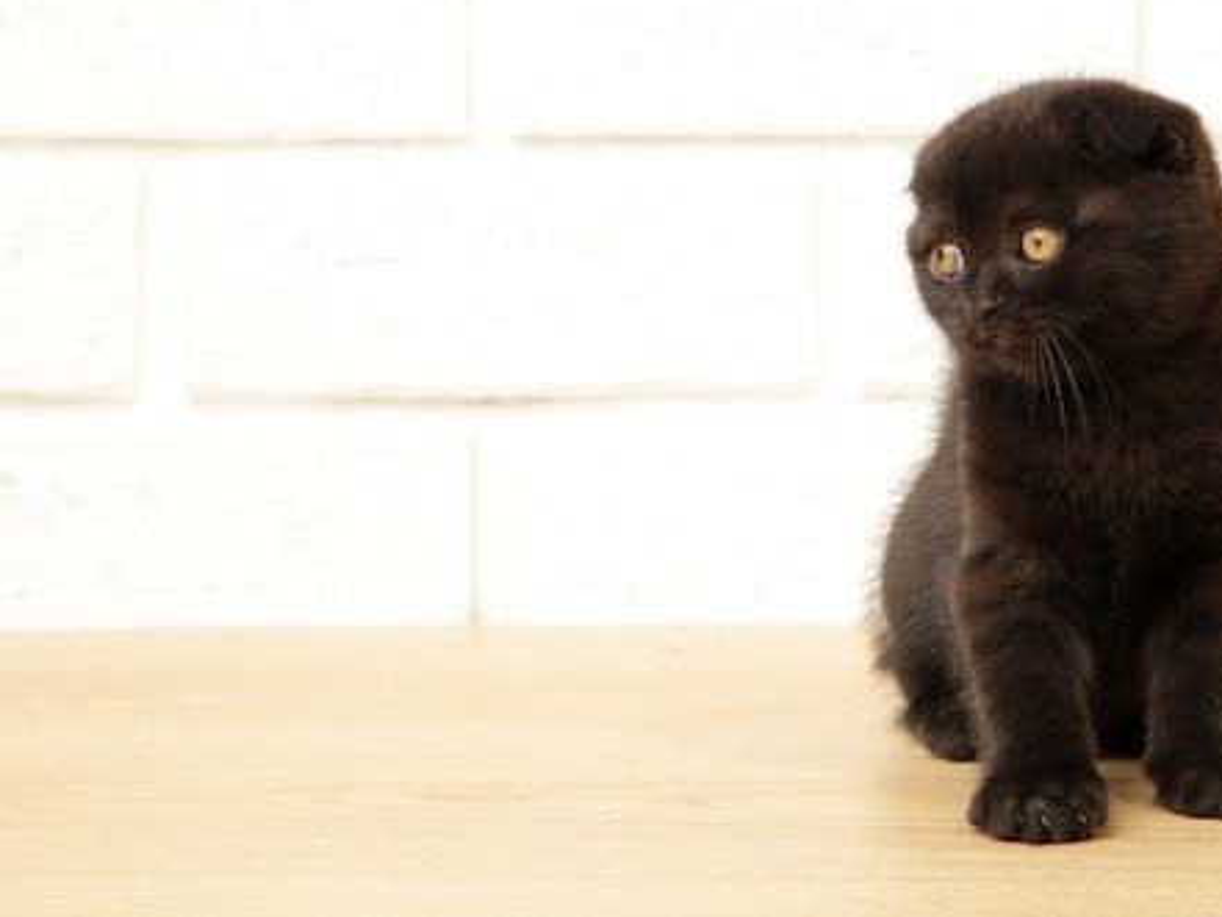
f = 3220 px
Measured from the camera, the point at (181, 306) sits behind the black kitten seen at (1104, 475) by 290 mm.
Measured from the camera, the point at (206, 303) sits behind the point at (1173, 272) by 296 mm.
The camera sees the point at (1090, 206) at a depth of 863 mm.
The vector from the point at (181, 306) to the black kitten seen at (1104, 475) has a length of 430 mm.
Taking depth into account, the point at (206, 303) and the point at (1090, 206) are 430 mm apart.
